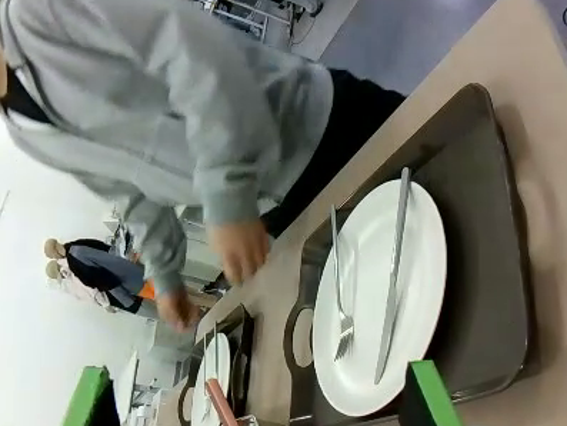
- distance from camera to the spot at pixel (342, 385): 0.557 metres
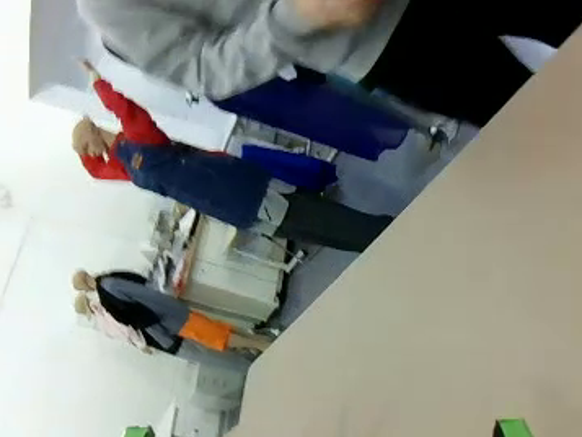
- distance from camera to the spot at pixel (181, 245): 4.931 metres
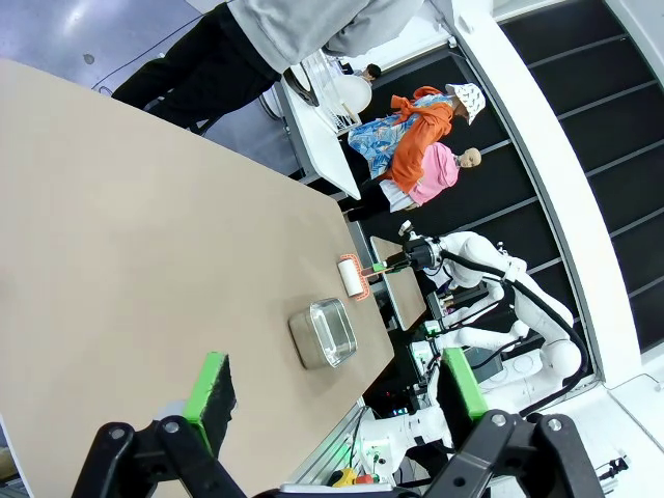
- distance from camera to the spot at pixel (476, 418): 0.102 metres
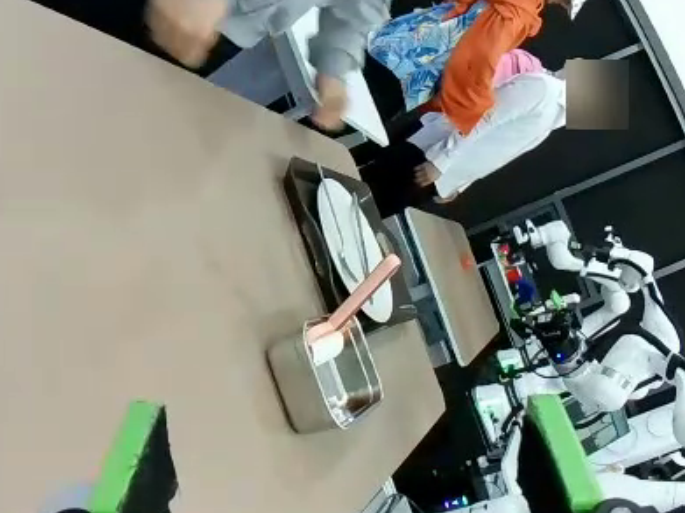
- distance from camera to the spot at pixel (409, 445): 0.982 metres
